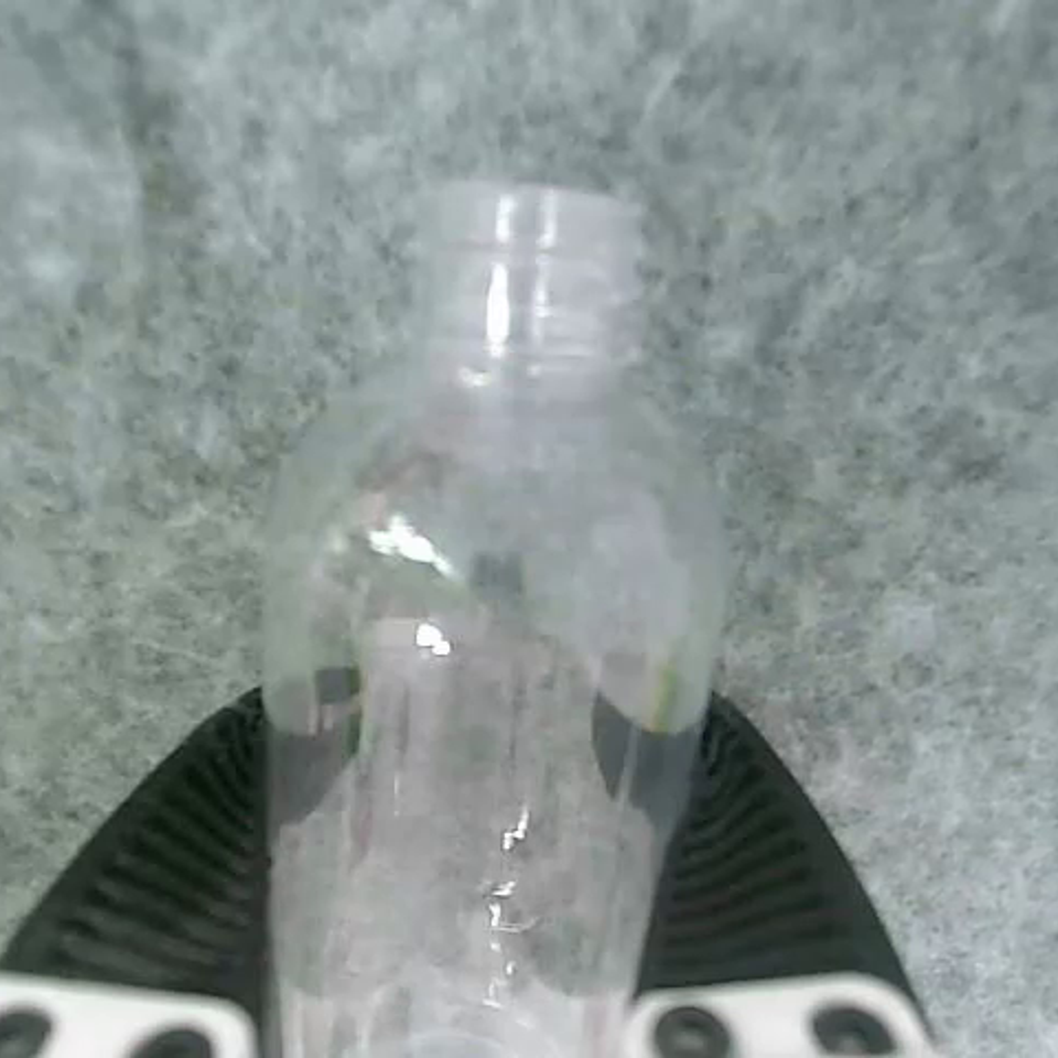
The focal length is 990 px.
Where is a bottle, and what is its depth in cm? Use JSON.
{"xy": [497, 585], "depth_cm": 10.8}
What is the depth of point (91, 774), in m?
0.130
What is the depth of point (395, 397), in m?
0.106
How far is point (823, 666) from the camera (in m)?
0.129
